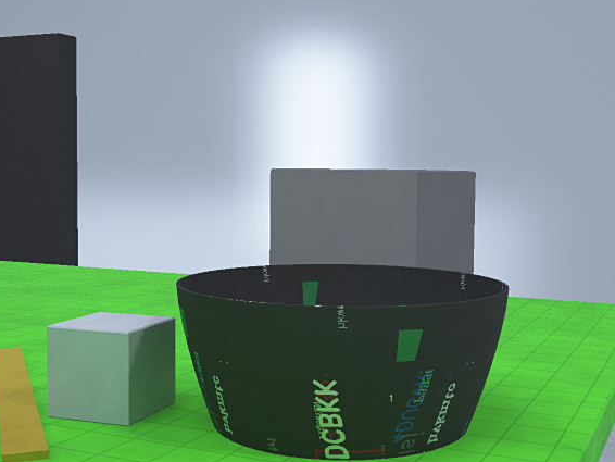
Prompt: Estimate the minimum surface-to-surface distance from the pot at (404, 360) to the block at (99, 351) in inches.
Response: 0.6in

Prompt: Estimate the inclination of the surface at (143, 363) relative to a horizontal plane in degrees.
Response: 90°

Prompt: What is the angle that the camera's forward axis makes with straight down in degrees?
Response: 86°

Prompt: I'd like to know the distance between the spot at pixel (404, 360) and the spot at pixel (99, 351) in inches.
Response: 7.5in

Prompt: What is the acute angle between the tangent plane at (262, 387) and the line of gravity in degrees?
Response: 16°

